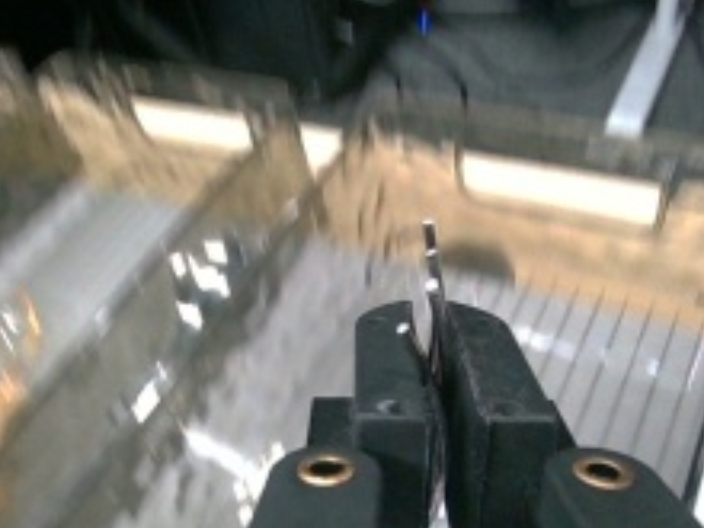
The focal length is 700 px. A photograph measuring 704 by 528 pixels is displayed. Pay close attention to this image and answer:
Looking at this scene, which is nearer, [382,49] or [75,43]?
[75,43]

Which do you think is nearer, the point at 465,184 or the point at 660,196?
the point at 660,196

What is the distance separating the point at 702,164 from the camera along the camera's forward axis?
24.3 centimetres

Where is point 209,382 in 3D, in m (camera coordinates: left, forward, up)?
(0.049, 0.239, -0.041)

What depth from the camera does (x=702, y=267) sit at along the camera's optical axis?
0.270 metres

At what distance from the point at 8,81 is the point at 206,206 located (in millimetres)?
210

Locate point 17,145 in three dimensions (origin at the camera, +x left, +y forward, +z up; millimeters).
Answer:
(181, 380, 63)

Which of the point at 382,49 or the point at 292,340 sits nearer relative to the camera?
the point at 292,340

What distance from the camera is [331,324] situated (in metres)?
0.306

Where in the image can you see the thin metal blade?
(427, 276)

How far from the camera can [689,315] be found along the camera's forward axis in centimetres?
27.8

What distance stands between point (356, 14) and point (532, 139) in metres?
1.345

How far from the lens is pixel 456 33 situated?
1.678 metres

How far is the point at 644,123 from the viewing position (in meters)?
1.335

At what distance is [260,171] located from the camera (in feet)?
0.991

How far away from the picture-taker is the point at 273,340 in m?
0.268

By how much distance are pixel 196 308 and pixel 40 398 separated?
0.248 ft

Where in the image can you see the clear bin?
(158, 404)

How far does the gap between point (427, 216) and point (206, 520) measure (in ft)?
0.539
